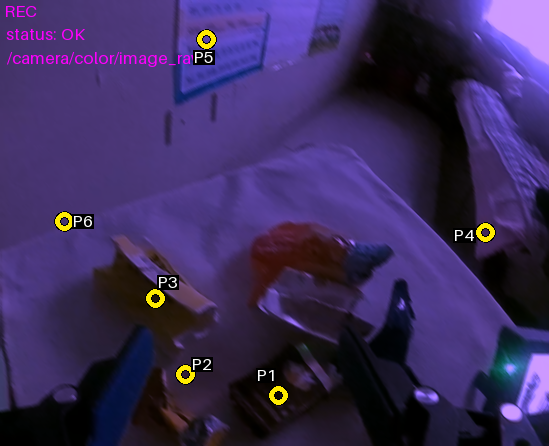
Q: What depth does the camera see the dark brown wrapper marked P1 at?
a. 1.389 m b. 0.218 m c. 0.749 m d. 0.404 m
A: b
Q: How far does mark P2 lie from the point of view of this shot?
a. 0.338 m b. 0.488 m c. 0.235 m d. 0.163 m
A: c
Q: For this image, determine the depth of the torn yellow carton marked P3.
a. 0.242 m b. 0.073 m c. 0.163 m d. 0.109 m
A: a
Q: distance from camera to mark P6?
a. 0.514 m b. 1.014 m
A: a
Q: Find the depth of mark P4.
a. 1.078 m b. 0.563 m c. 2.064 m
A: b
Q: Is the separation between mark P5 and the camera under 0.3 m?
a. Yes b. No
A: b
